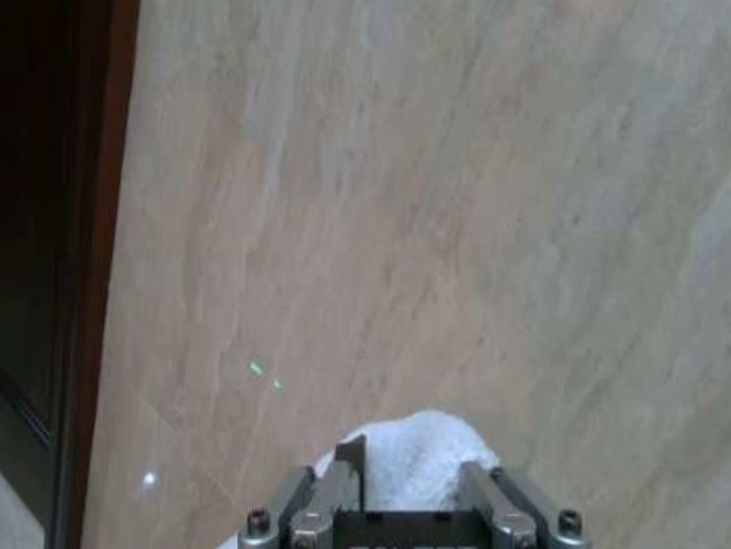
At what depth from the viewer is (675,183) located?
202 mm

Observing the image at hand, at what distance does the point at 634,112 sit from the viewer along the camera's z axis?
204mm

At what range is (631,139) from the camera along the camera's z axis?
20.6cm

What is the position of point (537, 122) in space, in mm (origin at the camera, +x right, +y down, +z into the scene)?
(81, -54, 221)

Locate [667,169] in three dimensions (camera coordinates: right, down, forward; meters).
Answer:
(0.133, -0.035, 0.202)

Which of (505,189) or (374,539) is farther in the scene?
(505,189)

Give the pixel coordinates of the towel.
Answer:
(405, 441)

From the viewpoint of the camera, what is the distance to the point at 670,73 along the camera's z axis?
0.643 ft

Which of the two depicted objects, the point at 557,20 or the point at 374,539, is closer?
the point at 374,539

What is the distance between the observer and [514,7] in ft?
0.710

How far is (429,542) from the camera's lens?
0.428 feet

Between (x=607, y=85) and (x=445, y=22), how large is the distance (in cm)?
7.8

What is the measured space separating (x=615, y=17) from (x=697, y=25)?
0.100 ft

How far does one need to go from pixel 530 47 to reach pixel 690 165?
7.9 centimetres

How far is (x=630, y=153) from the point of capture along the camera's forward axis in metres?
0.207

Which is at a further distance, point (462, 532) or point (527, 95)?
point (527, 95)

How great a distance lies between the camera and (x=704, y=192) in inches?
7.81

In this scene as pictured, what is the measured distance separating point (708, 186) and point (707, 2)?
5.5 centimetres
